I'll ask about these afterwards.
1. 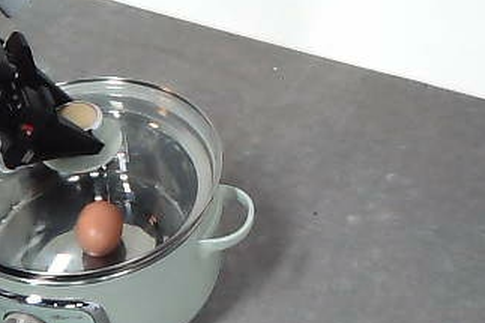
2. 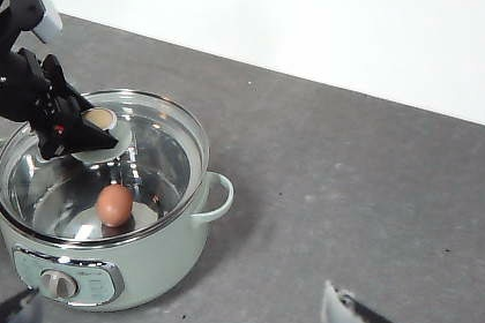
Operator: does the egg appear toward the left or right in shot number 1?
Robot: left
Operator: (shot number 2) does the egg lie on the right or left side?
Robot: left
